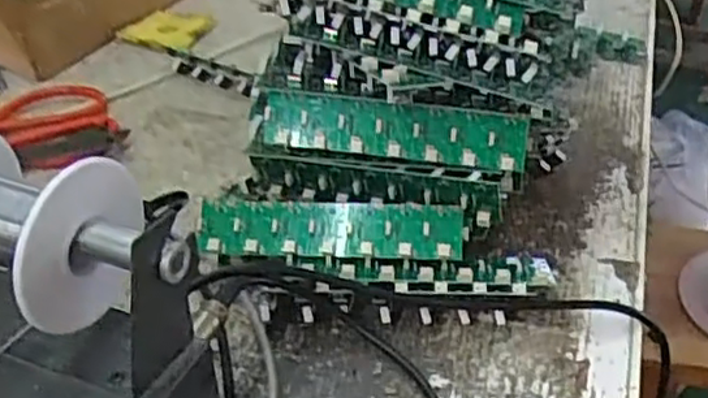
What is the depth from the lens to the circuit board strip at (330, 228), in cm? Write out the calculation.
Edges: (199, 227), (464, 233)
Real size across the view ≈ 13.9 cm
Size in the image = √((464 - 199)² + (233 - 227)²) = 265 px
Focal length ≈ 820 px
Distance = focal length × real size / size in the image = 820 × 13.9 / 265 = 43.0 cm
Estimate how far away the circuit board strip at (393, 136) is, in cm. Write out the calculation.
Edges: (261, 114), (528, 148)
Real size across the view ≈ 14.2 cm
Size in the image = √((528 - 261)² + (148 - 114)²) = 269 px
Distance = focal length × real size / size in the image = 820 × 14.2 / 269 = 43.3 cm
